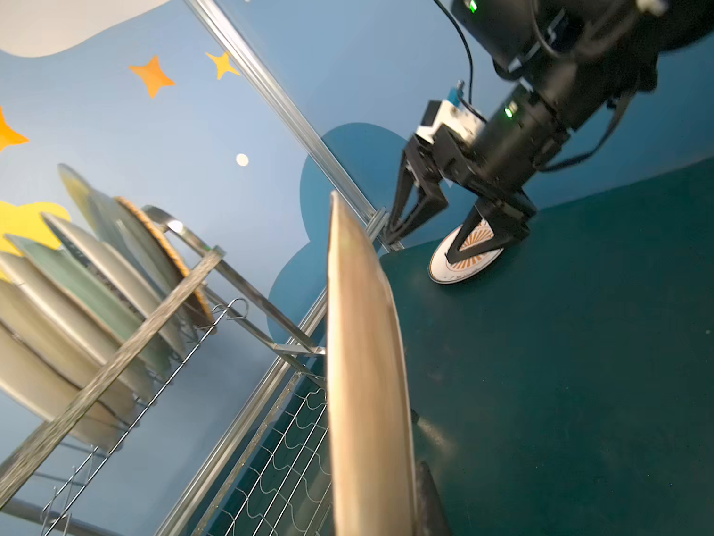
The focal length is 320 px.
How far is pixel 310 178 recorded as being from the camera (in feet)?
2.68

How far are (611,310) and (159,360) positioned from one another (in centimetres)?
47.7

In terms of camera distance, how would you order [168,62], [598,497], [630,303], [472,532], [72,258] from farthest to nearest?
1. [168,62]
2. [630,303]
3. [72,258]
4. [598,497]
5. [472,532]

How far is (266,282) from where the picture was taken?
724 mm

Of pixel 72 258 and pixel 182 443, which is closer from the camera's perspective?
pixel 72 258

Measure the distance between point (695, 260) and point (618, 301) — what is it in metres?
0.08

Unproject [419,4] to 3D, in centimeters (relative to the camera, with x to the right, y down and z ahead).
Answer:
(10.3, -39.4, 52.7)

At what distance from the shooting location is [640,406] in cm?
25.9

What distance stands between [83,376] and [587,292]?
20.09 inches

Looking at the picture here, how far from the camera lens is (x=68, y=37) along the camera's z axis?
58.5 centimetres

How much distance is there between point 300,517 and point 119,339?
269 mm

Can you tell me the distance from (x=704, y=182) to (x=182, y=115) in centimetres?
84.3

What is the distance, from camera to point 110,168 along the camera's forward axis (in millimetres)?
596

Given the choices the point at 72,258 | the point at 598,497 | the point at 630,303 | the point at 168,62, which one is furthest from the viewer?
the point at 168,62

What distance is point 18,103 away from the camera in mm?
541

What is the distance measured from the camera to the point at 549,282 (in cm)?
41.8

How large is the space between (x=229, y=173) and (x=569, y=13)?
0.65 m

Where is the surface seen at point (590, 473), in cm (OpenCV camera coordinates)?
(20.6, 16.8, 25.1)

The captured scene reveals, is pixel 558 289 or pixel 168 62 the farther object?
pixel 168 62

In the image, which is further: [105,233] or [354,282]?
[105,233]

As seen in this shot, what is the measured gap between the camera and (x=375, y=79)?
0.65m

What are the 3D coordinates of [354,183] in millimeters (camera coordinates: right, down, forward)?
(-4, -203, 845)

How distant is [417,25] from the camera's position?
547 millimetres
